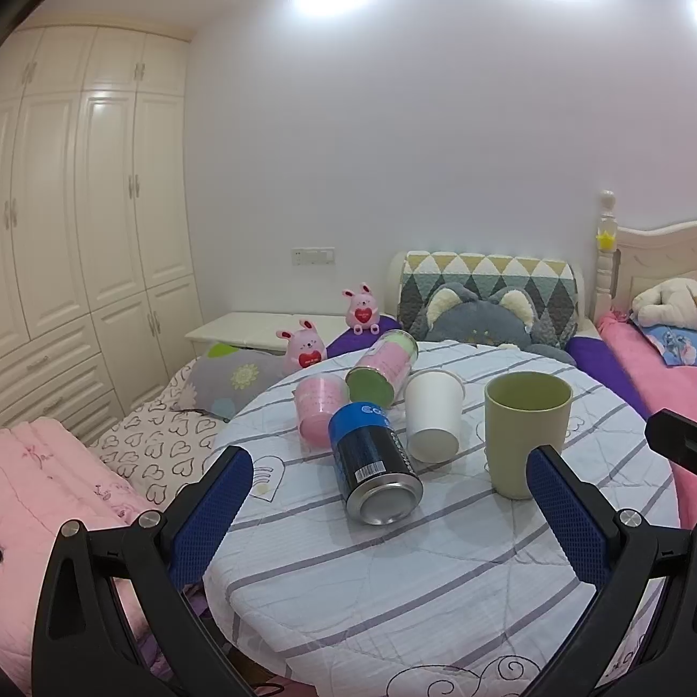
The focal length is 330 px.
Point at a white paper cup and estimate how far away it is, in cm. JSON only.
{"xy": [435, 393], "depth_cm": 34.6}
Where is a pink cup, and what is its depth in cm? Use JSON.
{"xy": [318, 395], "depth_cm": 35.8}
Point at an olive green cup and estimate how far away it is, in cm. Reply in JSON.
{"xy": [521, 398], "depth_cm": 29.4}
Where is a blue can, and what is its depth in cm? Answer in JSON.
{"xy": [381, 487], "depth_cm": 23.5}
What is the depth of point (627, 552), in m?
0.049
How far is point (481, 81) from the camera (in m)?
0.933
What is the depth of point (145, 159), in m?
1.277
